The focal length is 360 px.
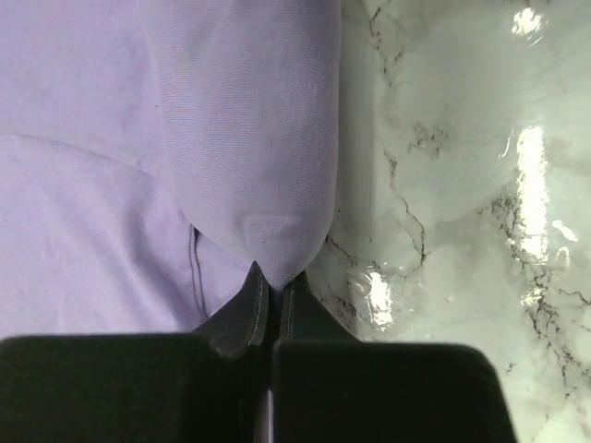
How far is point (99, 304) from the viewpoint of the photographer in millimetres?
198

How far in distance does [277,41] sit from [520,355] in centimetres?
16.8

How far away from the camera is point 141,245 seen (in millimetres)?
183

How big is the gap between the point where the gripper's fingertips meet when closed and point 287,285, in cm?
3.3

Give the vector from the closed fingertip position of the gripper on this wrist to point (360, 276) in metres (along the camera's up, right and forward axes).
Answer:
(-0.006, 0.037, 0.026)

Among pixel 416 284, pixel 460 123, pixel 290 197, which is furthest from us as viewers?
pixel 416 284

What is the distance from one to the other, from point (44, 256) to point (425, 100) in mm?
219

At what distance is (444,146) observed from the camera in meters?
0.148

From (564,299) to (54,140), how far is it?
26.0 cm

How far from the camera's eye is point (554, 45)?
0.422 ft

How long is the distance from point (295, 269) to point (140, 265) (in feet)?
0.333

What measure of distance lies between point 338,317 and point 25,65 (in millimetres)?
209

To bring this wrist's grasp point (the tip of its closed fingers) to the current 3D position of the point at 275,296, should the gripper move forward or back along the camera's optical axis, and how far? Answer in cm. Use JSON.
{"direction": "back", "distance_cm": 4.1}

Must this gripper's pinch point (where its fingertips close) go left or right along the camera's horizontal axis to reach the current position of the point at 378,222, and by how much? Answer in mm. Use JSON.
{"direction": "right", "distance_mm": 43}

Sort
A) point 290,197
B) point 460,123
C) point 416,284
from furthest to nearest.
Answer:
point 416,284, point 460,123, point 290,197

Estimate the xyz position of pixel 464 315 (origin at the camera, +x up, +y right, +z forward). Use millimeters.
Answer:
(-41, 77, 166)

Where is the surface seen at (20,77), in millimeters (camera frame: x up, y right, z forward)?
(79, -148, 191)

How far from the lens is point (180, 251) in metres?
0.183

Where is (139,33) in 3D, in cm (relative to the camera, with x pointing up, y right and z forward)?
(8.9, -7.3, 16.5)

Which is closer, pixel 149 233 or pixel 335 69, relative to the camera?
pixel 335 69

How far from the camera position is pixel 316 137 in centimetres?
11.9

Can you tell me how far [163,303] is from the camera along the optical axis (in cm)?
18.4

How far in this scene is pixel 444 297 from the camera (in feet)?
0.545

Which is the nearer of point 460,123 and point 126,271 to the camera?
point 460,123

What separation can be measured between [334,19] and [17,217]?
21.3 cm

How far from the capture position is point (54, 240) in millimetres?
203

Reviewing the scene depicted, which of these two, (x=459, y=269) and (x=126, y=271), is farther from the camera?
(x=126, y=271)
